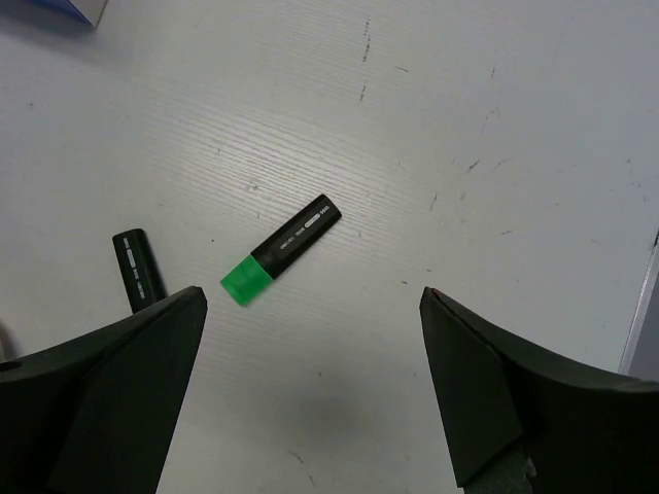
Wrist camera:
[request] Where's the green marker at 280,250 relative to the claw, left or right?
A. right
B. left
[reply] B. left
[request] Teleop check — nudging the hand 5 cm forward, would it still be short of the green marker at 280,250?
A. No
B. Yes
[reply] B. Yes
